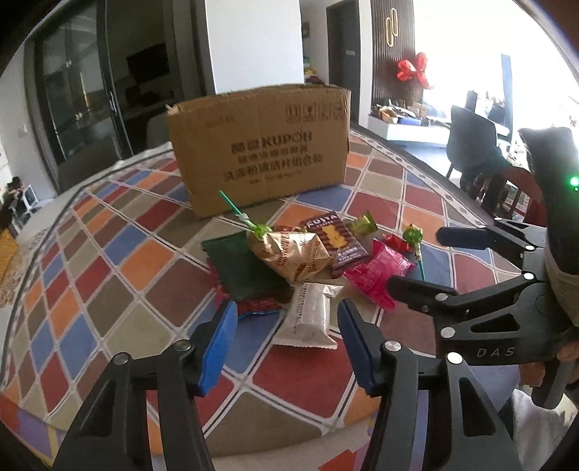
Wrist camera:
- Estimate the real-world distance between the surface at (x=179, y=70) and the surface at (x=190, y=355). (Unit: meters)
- 1.798 m
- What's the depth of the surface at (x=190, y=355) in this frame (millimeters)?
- 70 mm
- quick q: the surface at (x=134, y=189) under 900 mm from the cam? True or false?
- true
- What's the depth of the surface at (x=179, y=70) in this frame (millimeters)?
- 1075 mm
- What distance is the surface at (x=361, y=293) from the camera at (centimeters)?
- 19.9 cm
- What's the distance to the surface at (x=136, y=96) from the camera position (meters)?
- 2.264 m
